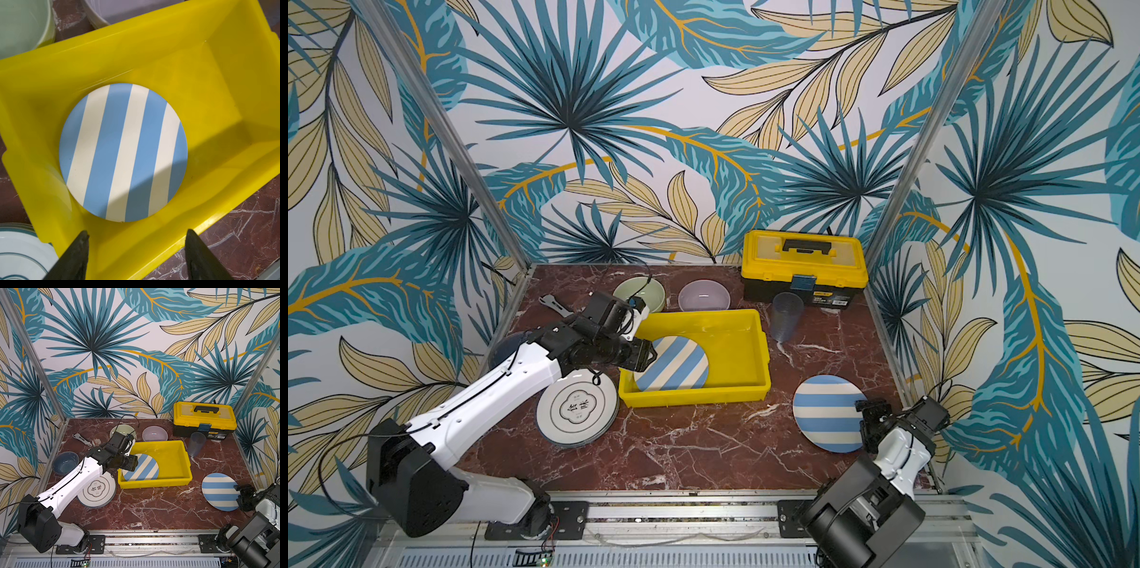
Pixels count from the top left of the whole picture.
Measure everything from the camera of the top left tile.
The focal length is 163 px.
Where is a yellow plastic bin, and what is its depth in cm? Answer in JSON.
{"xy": [25, 83], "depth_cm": 18.0}
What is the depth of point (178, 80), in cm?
30.1
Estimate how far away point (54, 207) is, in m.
0.166
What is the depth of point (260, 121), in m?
0.289
